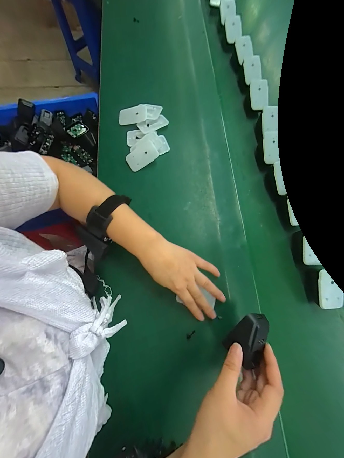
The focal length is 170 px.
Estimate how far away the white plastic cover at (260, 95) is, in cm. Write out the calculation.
Endpoints: (259, 79), (259, 111)
Actual size ≈ 7.3 cm
Size in pixels = 111 - 79 = 32 px
Depth = focal length * actual size / size in pixels = 170 * 7.3 / 32 = 38.8 cm
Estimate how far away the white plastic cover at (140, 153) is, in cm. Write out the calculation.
Endpoints: (127, 163), (154, 145)
Actual size ≈ 7.3 cm
Size in pixels = sqrt((154 - 127)^2 + (163 - 145)^2) = 32 px
Depth = focal length * actual size / size in pixels = 170 * 7.3 / 32 = 38.8 cm
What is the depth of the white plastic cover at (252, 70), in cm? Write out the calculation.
Endpoints: (246, 58), (249, 85)
Actual size ≈ 6.6 cm
Size in pixels = sqrt((249 - 246)^2 + (85 - 58)^2) = 27 px
Depth = focal length * actual size / size in pixels = 170 * 6.6 / 27 = 41.6 cm
